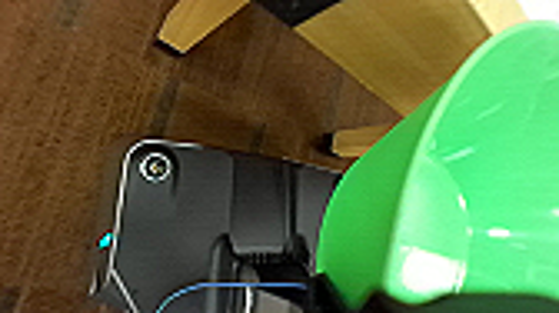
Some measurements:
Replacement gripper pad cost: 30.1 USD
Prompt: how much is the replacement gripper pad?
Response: It costs 30.1 USD.

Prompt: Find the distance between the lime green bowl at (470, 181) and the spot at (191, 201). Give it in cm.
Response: roughly 53.7 cm

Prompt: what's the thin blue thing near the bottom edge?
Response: It looks like a thin blue wire or cable.

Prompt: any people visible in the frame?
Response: No, there's nobody in view.

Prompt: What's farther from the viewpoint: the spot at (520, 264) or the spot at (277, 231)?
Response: The more distant is the spot at (277, 231).

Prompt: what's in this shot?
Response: A bright green cup or bowl fills the right side, next to a dark device with a round button-like detail, above a brown wood floor with light wooden furniture legs.

